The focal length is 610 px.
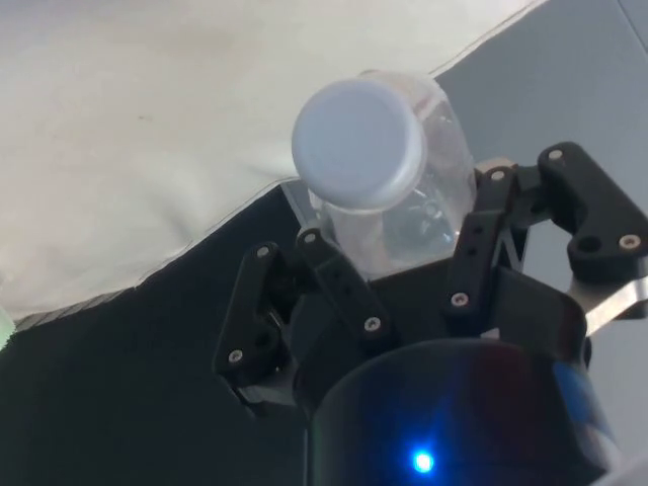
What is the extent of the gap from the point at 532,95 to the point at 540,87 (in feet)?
0.071

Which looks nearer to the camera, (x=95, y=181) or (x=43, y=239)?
(x=95, y=181)

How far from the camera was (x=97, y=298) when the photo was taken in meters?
0.924

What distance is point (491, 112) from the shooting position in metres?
1.309

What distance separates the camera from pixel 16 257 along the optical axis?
0.544 metres

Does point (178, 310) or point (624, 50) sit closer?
point (178, 310)

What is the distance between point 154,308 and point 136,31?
0.730 m

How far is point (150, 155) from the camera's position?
467mm

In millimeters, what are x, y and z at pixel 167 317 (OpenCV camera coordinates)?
(-252, 101, 985)

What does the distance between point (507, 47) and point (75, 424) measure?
1044 mm

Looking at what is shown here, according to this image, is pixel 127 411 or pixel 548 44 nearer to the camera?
pixel 127 411

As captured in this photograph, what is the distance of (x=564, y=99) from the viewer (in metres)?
1.233

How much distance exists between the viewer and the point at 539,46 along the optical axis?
1216 mm

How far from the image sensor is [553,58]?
121.3 cm

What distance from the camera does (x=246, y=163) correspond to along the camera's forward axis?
2.024 ft

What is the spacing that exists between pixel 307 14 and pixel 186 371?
72.3 cm

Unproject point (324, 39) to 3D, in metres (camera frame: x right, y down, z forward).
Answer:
(-0.001, -0.147, 0.424)
